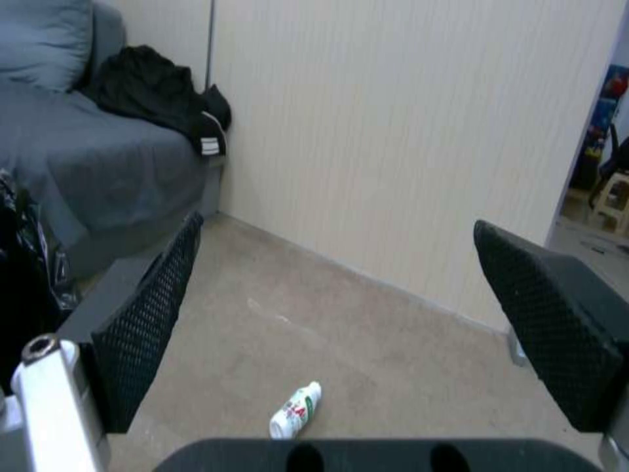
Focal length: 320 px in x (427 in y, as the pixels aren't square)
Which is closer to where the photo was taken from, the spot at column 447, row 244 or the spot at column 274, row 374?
The spot at column 274, row 374.

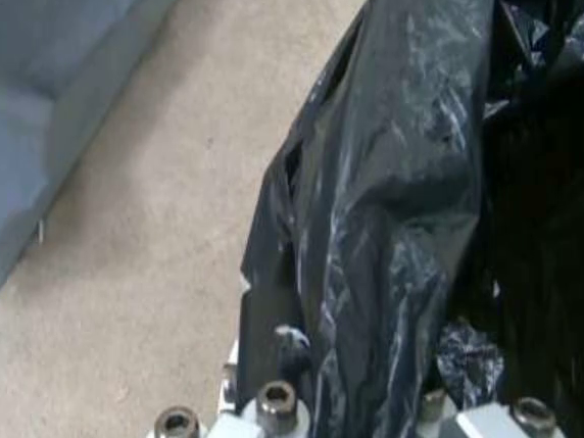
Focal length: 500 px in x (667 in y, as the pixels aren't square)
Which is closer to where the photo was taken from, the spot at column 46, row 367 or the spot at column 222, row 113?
The spot at column 46, row 367.

